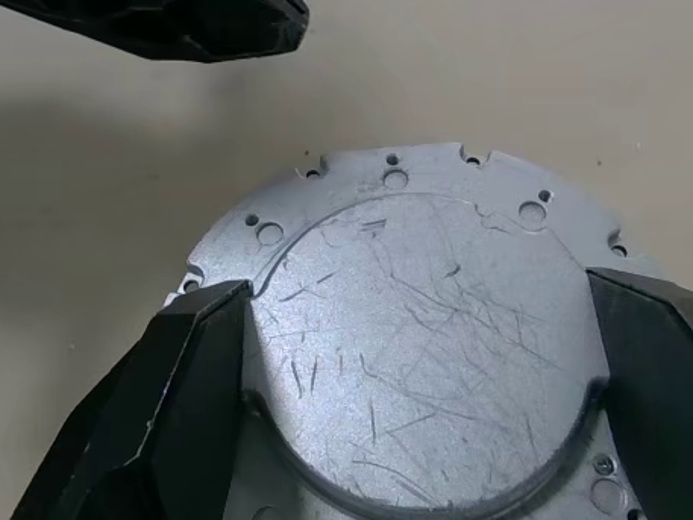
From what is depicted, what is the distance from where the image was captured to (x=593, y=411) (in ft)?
0.305

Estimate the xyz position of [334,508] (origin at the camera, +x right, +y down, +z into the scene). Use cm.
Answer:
(-0.2, 3.6, 8.8)

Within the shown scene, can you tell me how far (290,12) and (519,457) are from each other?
82mm

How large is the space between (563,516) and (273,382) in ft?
0.152

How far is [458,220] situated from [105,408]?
0.065m

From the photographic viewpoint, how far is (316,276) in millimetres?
104

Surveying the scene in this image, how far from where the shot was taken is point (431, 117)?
0.153 meters

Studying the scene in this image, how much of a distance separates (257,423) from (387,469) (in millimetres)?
21

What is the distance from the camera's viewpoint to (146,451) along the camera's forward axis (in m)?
0.062

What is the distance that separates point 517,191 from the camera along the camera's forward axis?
0.354ft

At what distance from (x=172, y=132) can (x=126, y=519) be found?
106 mm

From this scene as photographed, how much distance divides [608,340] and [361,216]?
0.150 feet

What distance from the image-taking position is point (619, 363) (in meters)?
0.090

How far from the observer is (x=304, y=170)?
117 millimetres

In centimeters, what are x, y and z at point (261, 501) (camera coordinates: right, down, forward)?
(-1.2, 3.5, 8.8)

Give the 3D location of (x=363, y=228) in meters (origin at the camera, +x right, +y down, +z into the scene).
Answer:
(0.003, -0.006, 0.107)

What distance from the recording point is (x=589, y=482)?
0.289ft

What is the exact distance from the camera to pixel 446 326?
9.8cm
